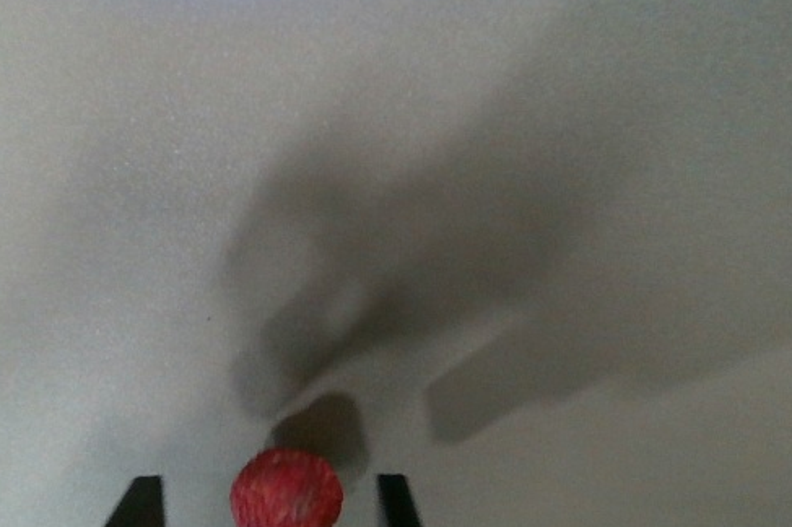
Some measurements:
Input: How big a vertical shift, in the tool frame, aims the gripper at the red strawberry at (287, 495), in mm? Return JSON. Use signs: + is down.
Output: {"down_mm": -7}
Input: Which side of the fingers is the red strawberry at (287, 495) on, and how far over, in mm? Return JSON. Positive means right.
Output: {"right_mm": 5}
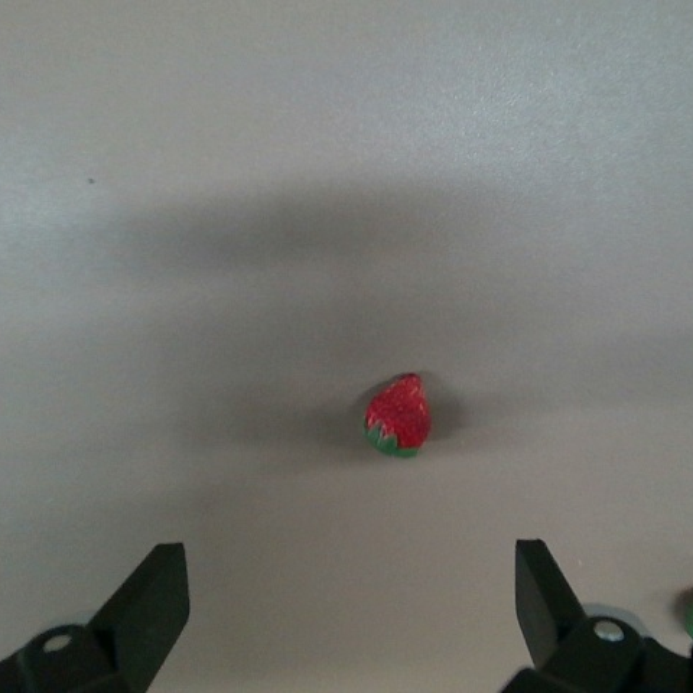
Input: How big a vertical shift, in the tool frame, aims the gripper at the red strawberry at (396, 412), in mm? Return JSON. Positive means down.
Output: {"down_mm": -20}
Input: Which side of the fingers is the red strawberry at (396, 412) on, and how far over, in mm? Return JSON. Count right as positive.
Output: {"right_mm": 15}
